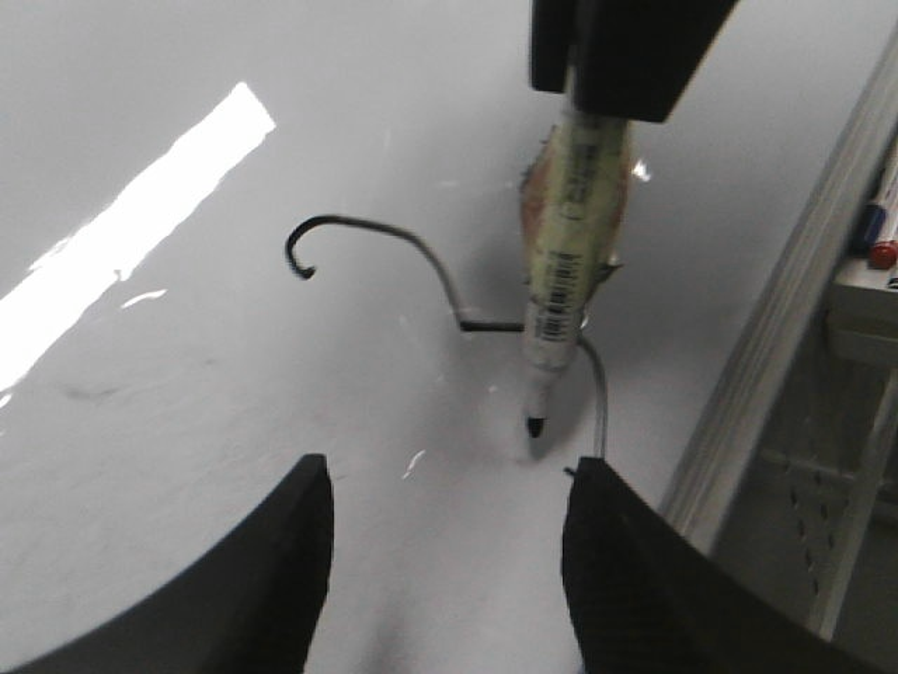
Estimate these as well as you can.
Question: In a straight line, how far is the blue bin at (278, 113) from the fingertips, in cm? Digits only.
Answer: not in this picture

